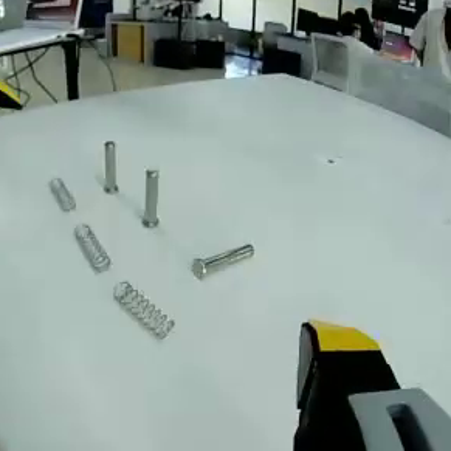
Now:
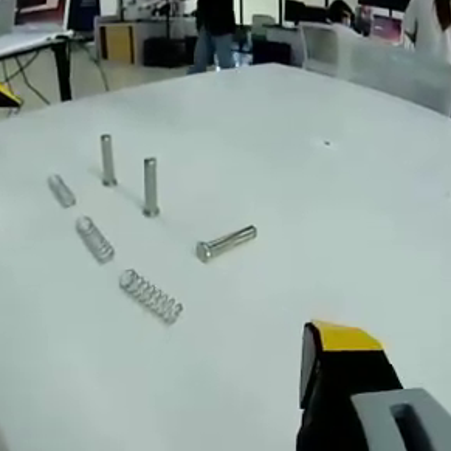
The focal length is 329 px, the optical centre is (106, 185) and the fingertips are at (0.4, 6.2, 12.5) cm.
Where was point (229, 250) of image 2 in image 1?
[225, 268]
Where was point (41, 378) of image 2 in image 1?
[32, 385]
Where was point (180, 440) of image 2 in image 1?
out of view
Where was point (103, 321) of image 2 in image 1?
[95, 332]
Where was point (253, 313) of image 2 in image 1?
[246, 332]
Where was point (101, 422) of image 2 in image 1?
[90, 431]
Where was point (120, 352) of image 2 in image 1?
[111, 364]
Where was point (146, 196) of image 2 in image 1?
[146, 206]
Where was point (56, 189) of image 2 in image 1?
[57, 193]
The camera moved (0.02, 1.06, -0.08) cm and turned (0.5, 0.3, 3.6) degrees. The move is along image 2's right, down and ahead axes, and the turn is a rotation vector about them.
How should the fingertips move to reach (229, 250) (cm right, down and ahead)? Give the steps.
Match in image 1: (225, 268)
Lens distortion: too large to triangulate
Estimated depth ≈ 26.6 cm
Right of the camera ≈ 10.6 cm
Down from the camera ≈ 5.6 cm
Offset = (right, down, depth) - fingertips = (10.6, 5.6, 26.6) - (0.4, 6.2, 12.5) = (10.2, -0.6, 14.1) cm
Between the fingers? no
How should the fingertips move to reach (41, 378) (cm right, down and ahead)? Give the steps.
Match in image 1: (32, 385)
Lens distortion: too large to triangulate
Estimated depth ≈ 17.6 cm
Right of the camera ≈ -4.1 cm
Down from the camera ≈ 12.1 cm
Offset = (right, down, depth) - fingertips = (-4.1, 12.1, 17.6) - (0.4, 6.2, 12.5) = (-4.5, 5.9, 5.1) cm
Between the fingers? no
